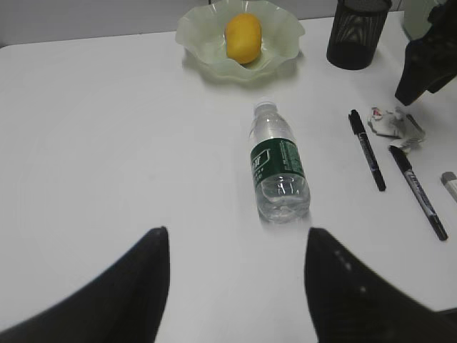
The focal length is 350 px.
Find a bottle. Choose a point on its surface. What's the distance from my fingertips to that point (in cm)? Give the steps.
Where the fingertips would meet: at (236, 262), depth ≈ 12.0 cm
Bottle: at (281, 187), depth ≈ 37.6 cm
Ahead = object depth − fingertip depth = 37.6 − 12.0 = 25.6 cm
Right of the fingertips ≈ 5.4 cm
Down from the fingertips ≈ -0.5 cm
Total distance = √(ahead² + right² + down²) = √(25.6² + 5.4² + (-0.5)²) = 26.2 cm
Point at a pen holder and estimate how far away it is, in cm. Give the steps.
Position in the image: (359, 21)
Edge pixels: (333, 26), (379, 37)
Apparent size = √((379 − 333)² + (37 − 26)²) = 47 px
Physical size ≈ 7.5 cm
Depth = focal length × physical size / apparent size = 350 × 7.5 / 47 = 55.9 cm
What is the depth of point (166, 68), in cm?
60.5
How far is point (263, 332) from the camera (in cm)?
32.8
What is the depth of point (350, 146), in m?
0.483
